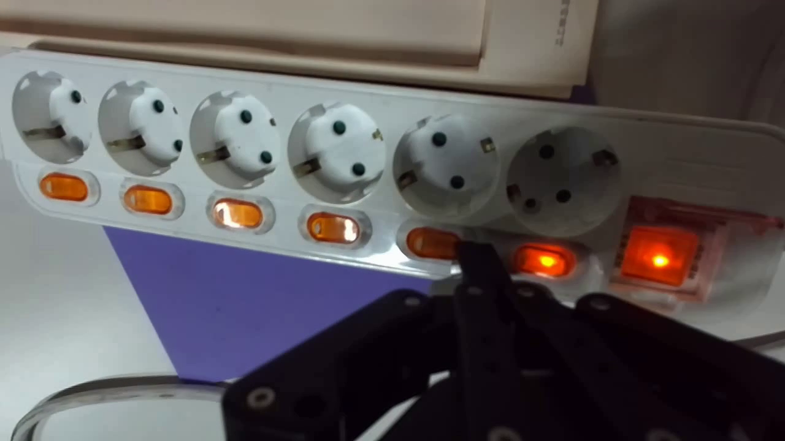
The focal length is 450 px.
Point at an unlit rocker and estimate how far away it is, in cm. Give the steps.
Pixel: (430, 242)
Opposite edges: (429, 258), (434, 228)
Size in the image = √((434 − 429)² + (258 − 228)²) = 30 px
True size ≈ 1.3 cm
Distance = focal length × true size / size in the image = 450 × 1.3 / 30 = 19.5 cm
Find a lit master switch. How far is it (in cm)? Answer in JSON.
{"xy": [660, 255], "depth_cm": 17.0}
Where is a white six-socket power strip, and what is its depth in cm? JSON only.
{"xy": [675, 153], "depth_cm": 15.8}
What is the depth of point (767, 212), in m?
0.16
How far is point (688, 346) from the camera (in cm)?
10.3
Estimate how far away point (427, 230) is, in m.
0.18
